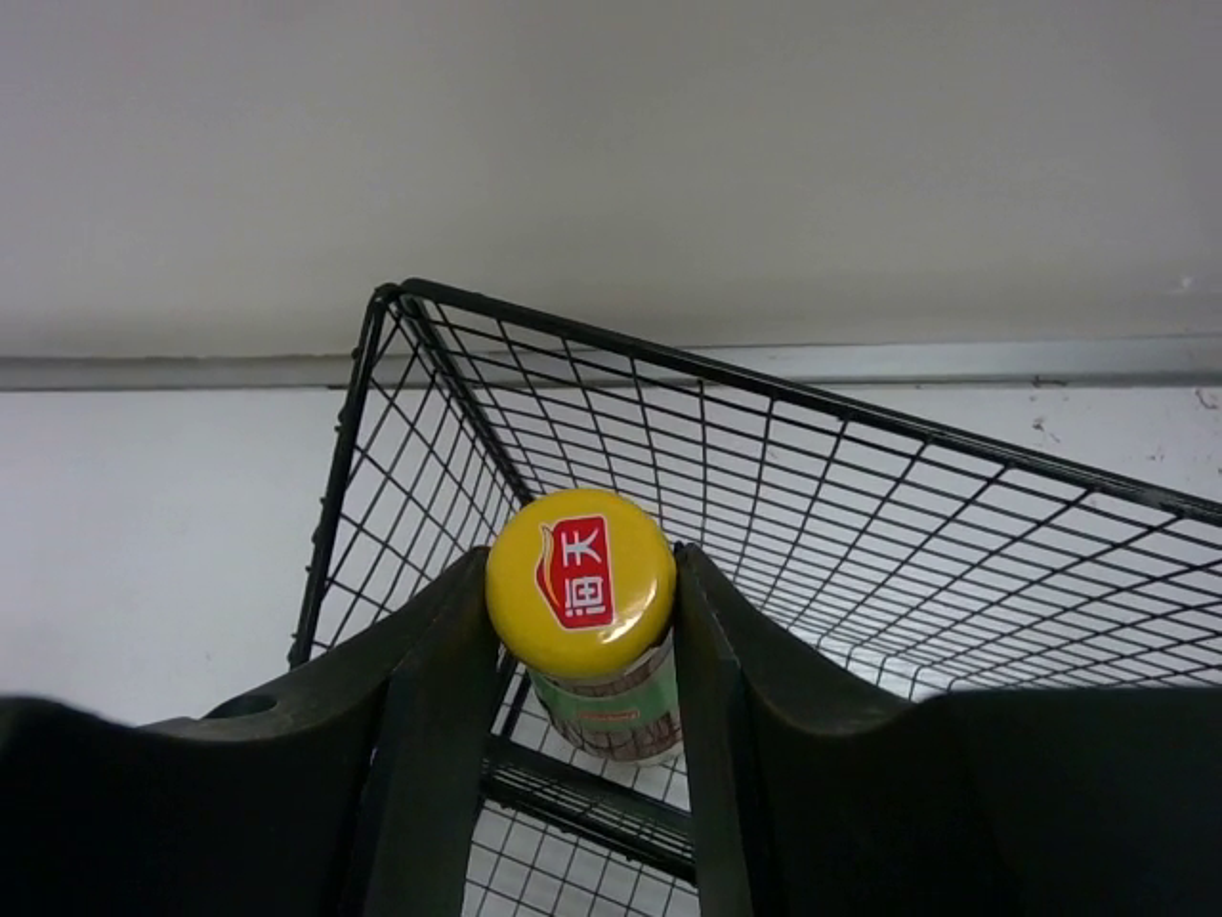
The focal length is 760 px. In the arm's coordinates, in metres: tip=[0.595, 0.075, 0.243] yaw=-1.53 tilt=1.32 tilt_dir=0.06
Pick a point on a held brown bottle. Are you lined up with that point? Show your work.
Held brown bottle: at (611, 703)
Where the gripper would land, going straight down: (588, 561)
Error right in the image ≈ 0.004 m
Error up in the image ≈ -0.027 m
Image right, in the arm's axes = (cos(yaw), sin(yaw)) = (cos(-1.53), sin(-1.53)) = (0.041, -0.999)
Image up, in the arm's axes = (-sin(yaw), cos(yaw)) = (0.999, 0.041)
Move = error right · image right + error up · image up = 0.004 · (0.041, -0.999) + (-0.027) · (0.999, 0.041) = (-0.027, -0.005) m
Goal = tip + move = (0.595, 0.075) + (-0.027, -0.005) = (0.568, 0.070) m
Length of the move = √((-0.027)² + (-0.005)²) = 0.027 m
Lined up (within 0.02 m)? 0.027 ≥ 0.02, so no
